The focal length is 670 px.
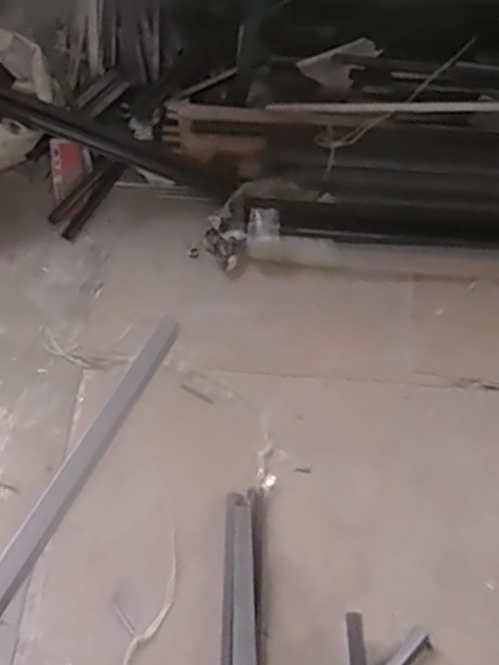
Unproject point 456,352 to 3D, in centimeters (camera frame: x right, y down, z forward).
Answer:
(48.5, 4.5, 170.1)

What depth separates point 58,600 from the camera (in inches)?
51.81

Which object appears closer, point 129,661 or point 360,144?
point 129,661

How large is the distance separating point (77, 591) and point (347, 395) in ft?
2.44

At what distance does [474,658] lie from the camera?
139.6cm

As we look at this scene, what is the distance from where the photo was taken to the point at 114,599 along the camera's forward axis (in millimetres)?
1331

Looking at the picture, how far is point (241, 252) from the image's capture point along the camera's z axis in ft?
5.60

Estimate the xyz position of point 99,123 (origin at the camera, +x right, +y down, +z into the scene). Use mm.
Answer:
(-417, -579, 1776)

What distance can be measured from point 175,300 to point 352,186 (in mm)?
549

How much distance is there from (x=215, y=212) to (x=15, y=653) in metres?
1.11

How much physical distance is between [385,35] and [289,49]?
317 mm

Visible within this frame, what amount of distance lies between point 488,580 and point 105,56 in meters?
1.68

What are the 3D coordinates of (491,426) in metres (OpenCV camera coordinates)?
(0.531, 0.208, 1.604)

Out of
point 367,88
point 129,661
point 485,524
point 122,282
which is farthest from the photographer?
point 367,88

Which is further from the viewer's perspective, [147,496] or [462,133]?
[462,133]

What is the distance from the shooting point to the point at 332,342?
167.1cm

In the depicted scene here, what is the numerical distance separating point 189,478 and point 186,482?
0.01m

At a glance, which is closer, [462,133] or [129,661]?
[129,661]

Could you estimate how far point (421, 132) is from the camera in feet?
5.69

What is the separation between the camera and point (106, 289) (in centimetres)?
165.3

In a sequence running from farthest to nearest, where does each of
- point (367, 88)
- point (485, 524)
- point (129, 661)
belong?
point (367, 88) > point (485, 524) > point (129, 661)

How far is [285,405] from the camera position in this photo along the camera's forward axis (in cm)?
159.4

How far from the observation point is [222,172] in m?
1.82
